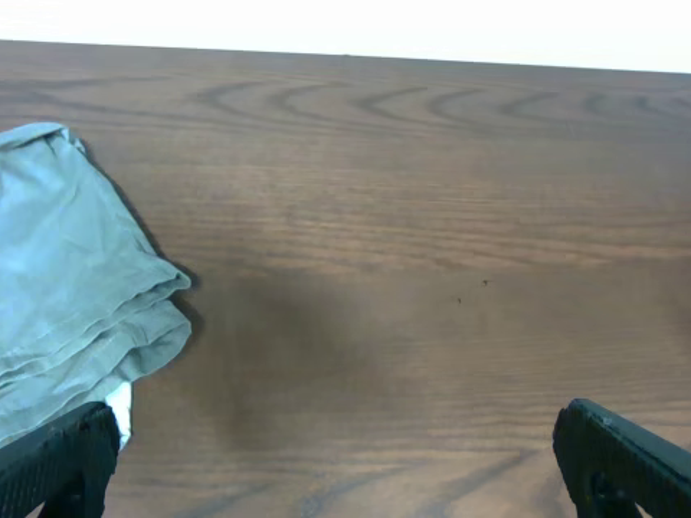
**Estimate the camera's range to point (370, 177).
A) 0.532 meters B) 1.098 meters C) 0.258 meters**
A)

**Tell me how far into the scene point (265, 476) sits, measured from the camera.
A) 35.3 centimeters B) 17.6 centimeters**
A)

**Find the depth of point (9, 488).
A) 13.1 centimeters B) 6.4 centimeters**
B)

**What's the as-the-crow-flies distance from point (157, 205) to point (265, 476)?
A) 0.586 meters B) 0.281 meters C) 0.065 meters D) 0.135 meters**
B)

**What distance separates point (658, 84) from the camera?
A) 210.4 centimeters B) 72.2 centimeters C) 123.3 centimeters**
B)

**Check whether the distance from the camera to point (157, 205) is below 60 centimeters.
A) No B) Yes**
B)

